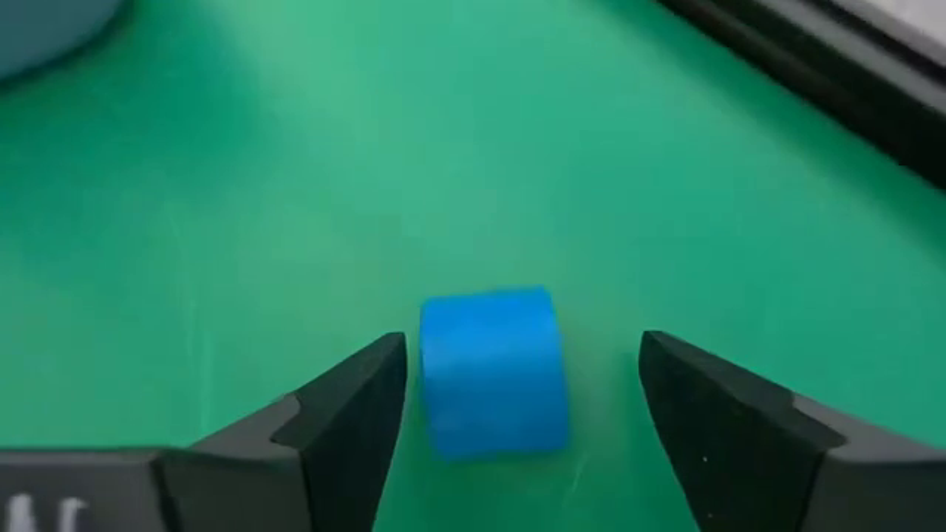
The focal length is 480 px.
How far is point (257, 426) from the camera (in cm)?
6.3
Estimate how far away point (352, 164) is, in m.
0.147
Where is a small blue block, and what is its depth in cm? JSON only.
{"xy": [492, 368], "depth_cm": 10.2}
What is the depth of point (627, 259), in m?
0.132
